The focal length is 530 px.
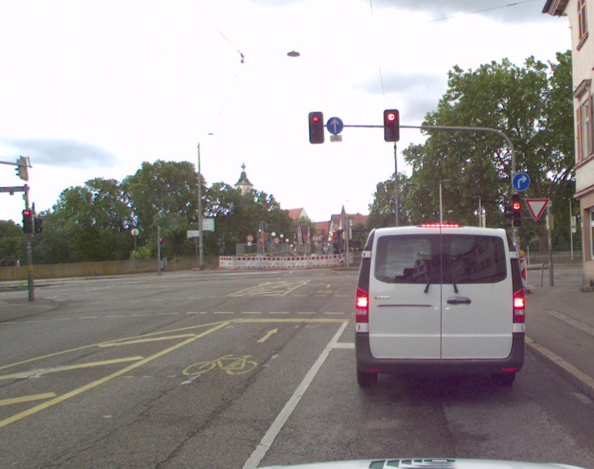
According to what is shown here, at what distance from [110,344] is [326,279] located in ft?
60.1

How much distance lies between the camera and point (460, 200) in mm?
48130

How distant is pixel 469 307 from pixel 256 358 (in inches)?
151

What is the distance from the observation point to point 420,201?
47.4 metres

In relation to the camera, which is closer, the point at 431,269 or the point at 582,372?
the point at 431,269

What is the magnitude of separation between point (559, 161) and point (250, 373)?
153ft

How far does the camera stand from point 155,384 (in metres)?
6.85

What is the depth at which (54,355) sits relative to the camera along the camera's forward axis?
359 inches

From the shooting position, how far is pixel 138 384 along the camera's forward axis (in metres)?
6.92

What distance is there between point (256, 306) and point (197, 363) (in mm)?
7310

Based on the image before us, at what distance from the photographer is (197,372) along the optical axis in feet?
24.2

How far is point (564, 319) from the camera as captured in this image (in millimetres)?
10376

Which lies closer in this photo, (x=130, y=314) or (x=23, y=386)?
(x=23, y=386)

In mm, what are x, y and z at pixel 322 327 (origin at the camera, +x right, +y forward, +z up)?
(595, 10915, -1903)

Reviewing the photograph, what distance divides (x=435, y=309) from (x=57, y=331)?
9.57 metres

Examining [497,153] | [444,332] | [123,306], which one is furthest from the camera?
[497,153]

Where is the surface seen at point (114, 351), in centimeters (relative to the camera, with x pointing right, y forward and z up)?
(-278, 920, -187)

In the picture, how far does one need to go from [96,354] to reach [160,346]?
918 mm

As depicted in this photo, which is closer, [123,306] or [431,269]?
[431,269]

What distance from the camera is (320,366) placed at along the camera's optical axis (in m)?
7.38

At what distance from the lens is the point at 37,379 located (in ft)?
24.5

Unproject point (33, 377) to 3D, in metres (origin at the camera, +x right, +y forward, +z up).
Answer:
(-3.26, 7.58, -1.84)

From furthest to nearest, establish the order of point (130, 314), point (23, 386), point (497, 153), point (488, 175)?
1. point (497, 153)
2. point (488, 175)
3. point (130, 314)
4. point (23, 386)
